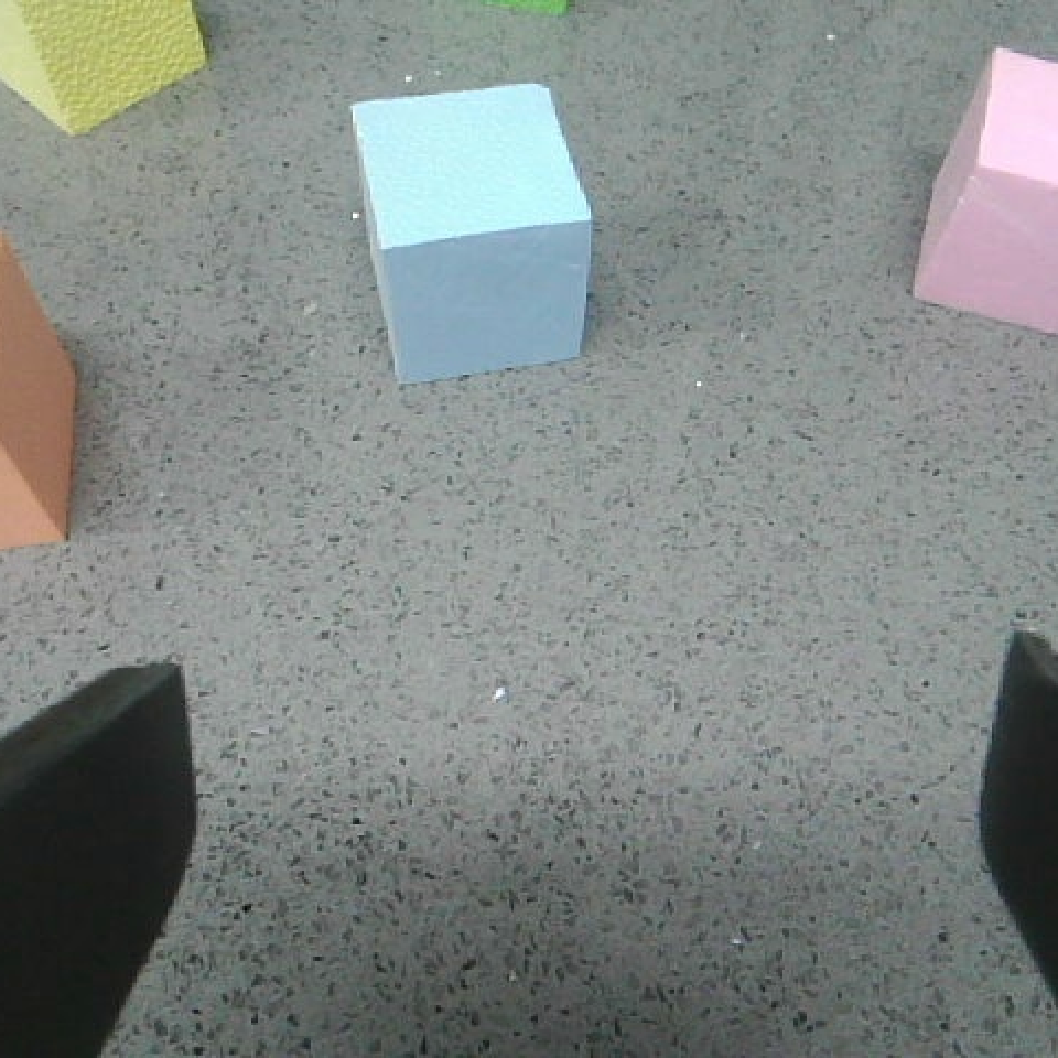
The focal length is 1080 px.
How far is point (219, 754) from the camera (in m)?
0.28
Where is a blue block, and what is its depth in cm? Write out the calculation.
Location: (472, 232)
Edge pixels: (459, 91), (500, 368)
Span in the image = √((500 − 459)² + (368 − 91)²) = 280 px
Real span ≈ 8.3 cm
Depth = focal length × real span / span in the image = 1080 × 8.3 / 280 = 32.0 cm
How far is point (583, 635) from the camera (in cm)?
29.8
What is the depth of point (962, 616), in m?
0.31
